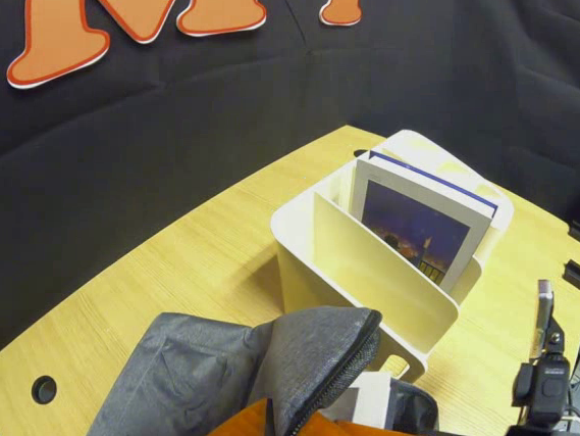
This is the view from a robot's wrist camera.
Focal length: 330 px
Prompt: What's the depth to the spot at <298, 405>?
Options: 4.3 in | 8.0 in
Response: 4.3 in

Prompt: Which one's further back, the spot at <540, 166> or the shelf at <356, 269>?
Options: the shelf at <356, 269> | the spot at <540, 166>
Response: the spot at <540, 166>

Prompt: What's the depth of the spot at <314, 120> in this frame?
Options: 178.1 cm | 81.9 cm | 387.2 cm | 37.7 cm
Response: 81.9 cm

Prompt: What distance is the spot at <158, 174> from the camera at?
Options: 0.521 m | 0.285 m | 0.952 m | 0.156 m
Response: 0.521 m

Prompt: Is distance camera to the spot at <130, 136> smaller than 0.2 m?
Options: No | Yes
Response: No

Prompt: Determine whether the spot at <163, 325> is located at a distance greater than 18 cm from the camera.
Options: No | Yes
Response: Yes

